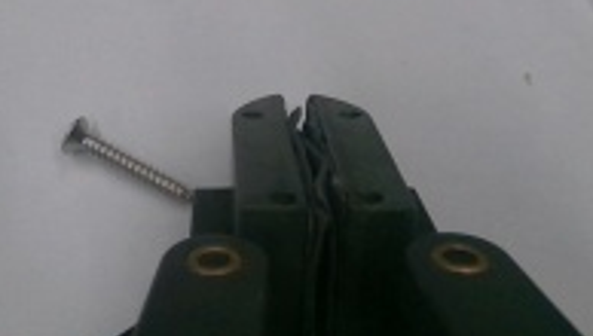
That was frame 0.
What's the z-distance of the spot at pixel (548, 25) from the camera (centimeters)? around 13.0 centimetres
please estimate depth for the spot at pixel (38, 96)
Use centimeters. around 11.7 centimetres
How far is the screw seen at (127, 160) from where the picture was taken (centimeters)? around 11.2 centimetres
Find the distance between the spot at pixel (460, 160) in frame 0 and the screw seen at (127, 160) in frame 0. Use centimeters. around 5.8 centimetres
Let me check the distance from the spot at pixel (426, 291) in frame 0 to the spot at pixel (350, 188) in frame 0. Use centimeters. around 1.8 centimetres
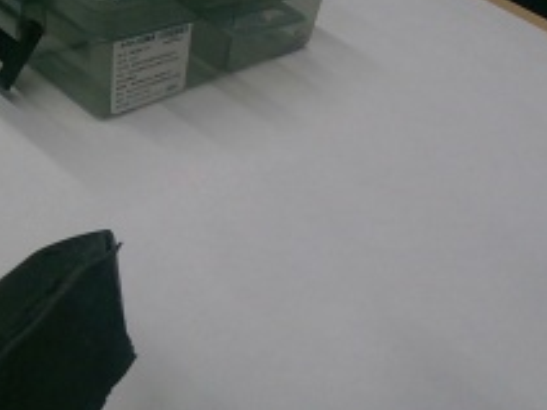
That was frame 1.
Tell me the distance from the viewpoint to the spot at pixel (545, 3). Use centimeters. around 152.9 centimetres
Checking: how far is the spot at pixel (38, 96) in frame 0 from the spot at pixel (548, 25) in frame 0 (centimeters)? around 9.7 centimetres
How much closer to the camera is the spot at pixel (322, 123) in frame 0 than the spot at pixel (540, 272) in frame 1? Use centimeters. 10.2 centimetres
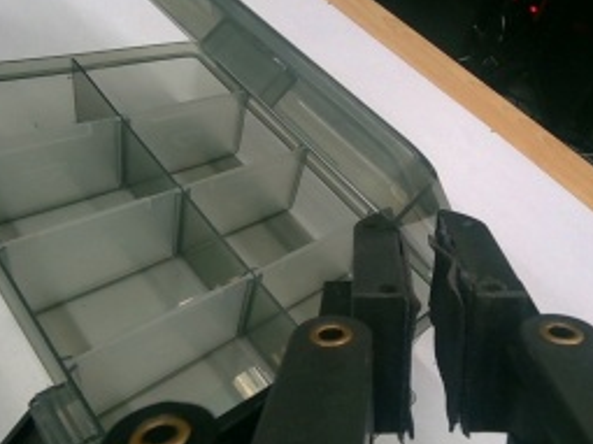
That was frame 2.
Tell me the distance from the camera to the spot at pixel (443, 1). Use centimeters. around 142.5 centimetres
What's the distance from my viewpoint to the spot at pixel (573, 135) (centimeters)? around 161.6 centimetres
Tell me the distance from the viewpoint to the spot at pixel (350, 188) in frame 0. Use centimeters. around 8.0 centimetres
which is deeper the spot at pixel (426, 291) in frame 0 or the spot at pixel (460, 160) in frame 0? the spot at pixel (460, 160) in frame 0
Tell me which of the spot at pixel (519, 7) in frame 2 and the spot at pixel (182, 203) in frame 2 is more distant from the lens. the spot at pixel (519, 7) in frame 2
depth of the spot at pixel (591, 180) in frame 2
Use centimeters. around 39.6 centimetres
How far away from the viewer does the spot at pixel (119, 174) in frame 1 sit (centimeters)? around 18.8 centimetres
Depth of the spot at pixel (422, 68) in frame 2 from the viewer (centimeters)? around 46.3 centimetres
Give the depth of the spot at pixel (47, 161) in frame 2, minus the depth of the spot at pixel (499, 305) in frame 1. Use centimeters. 4.2 centimetres
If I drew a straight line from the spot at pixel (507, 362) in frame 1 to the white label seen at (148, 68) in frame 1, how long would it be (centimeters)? around 15.5 centimetres
